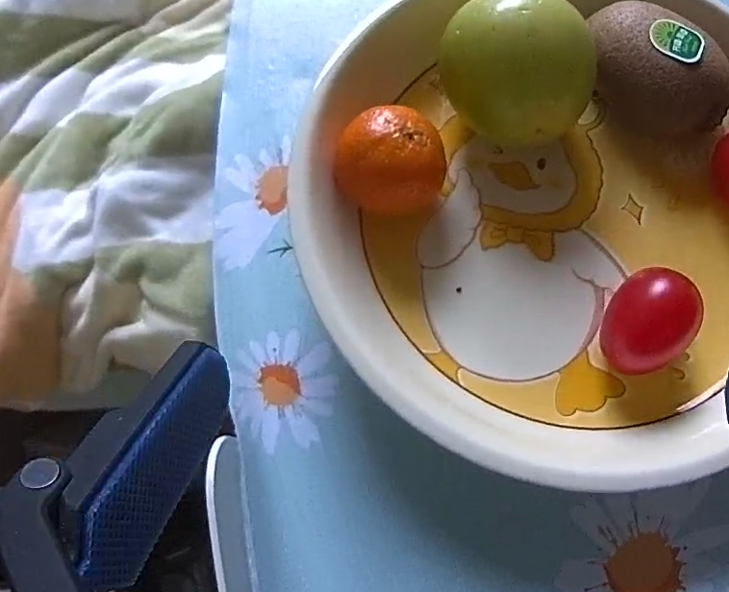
More than 4 inches between the camera and the kiwi located at (x=663, y=68)? Return a boolean.
Answer: True
What's the z-distance of the green apple located at (x=518, y=63) from the camera? Measure in inches.
Answer: About 6.6 inches
How far apart, point to point, are the kiwi located at (x=663, y=68) and the cream plate located at (x=379, y=371)? Measure in inches.
Answer: About 5.4 inches
Who is nearer to the camera, the surface at (x=409, y=306) or the cream plate located at (x=379, y=371)?
Answer: The cream plate located at (x=379, y=371)
Depth estimate for the small mandarin located at (x=389, y=160), please. Measure in inches.
Answer: About 6.9 inches
In the actual world, the green apple located at (x=518, y=63) is how far from the surface at (x=160, y=206)? Measure in inches.
Answer: About 12.3 inches
Give me the direct distance from the surface at (x=690, y=199) to the small mandarin located at (x=389, y=160). Measure in inches.
Answer: About 4.4 inches
Between the surface at (x=409, y=306) and the surface at (x=634, y=397), how far is it? Measure in inches.
Answer: About 3.1 inches
